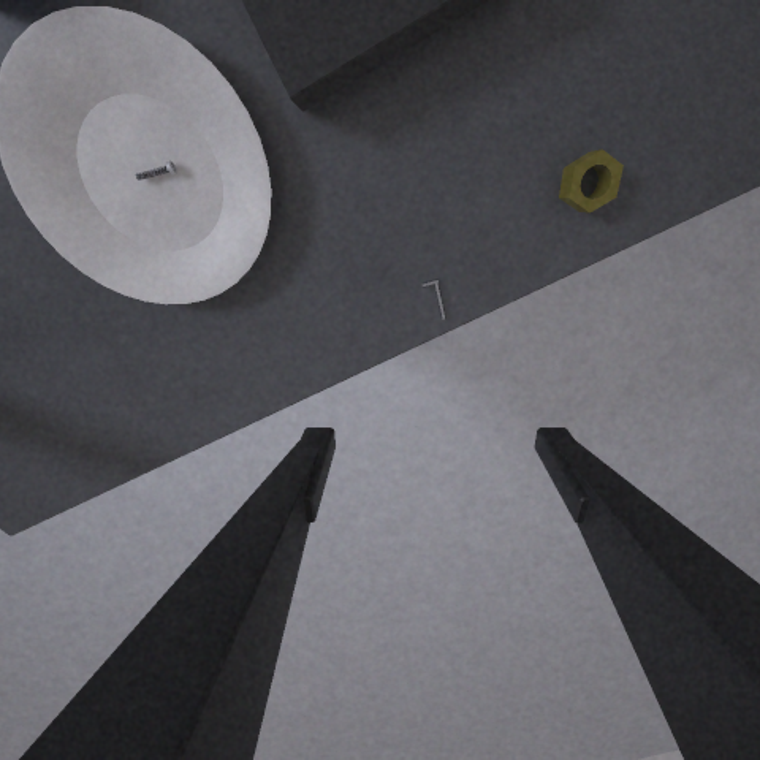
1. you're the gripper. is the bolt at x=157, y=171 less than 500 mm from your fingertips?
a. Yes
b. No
a.
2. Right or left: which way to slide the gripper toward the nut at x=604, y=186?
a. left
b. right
b.
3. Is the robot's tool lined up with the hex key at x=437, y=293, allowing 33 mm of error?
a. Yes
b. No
a.
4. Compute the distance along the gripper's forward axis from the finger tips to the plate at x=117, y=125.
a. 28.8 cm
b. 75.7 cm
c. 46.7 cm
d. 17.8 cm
d.
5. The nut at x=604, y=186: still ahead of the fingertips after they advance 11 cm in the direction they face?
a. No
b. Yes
b.
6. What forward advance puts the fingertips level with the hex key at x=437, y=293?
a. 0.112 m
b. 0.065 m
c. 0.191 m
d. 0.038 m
c.
